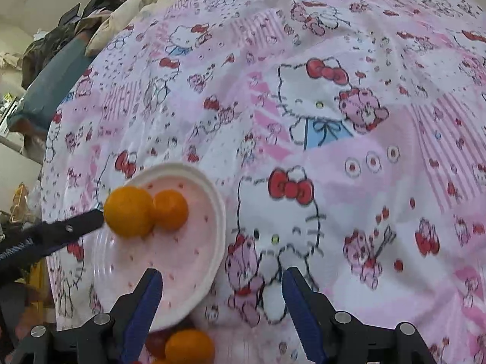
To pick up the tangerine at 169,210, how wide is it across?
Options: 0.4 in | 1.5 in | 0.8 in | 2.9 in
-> 1.5 in
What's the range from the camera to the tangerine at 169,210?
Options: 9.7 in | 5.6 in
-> 9.7 in
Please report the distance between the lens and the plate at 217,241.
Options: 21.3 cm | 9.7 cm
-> 21.3 cm
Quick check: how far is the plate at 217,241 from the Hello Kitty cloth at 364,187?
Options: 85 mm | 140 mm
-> 140 mm
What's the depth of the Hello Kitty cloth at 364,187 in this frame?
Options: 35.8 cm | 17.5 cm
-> 17.5 cm
